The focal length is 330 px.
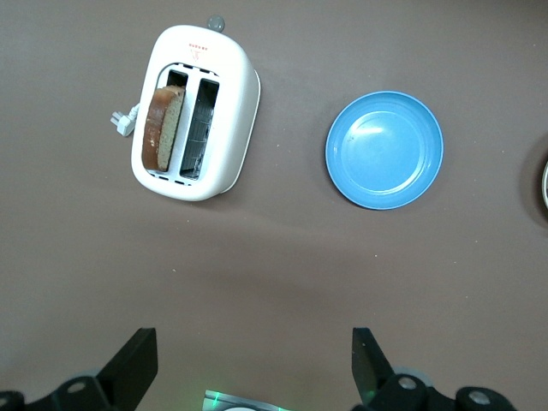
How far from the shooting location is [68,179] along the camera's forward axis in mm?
607

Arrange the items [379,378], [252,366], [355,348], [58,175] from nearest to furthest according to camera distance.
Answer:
1. [379,378]
2. [355,348]
3. [58,175]
4. [252,366]

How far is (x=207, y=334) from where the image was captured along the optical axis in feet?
2.13

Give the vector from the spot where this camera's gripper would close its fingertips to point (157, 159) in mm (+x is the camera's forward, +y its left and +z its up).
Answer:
(234, 133, 122)

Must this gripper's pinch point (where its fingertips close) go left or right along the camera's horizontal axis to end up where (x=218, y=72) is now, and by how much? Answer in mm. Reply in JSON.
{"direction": "left", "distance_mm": 62}

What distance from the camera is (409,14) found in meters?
0.54

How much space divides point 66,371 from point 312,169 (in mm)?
646

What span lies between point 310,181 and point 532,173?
1.279 ft

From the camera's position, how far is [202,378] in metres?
0.67

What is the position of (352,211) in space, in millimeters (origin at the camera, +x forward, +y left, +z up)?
(599, -136, -3)

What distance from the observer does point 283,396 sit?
0.67 m

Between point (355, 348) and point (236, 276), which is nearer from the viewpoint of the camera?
point (355, 348)

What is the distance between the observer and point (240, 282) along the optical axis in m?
0.63

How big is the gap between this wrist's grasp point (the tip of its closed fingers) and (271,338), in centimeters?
51.9

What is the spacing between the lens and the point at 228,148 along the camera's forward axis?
1.432 ft

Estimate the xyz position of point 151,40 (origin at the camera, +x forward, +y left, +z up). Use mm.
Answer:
(563, 215, 288)

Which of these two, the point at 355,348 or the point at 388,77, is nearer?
the point at 355,348

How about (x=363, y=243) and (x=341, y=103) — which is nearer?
(x=341, y=103)

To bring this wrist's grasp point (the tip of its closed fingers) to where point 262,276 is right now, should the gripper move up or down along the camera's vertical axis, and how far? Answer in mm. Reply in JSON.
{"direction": "down", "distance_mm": 66}

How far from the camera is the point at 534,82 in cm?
55.3

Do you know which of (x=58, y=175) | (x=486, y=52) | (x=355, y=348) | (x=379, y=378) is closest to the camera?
(x=379, y=378)

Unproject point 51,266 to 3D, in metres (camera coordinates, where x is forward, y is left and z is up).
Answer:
(0.638, 0.436, -0.112)

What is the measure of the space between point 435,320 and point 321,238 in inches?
10.75

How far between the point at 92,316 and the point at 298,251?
430 millimetres

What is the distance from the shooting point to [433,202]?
59.2 cm

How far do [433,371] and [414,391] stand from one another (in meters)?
0.67
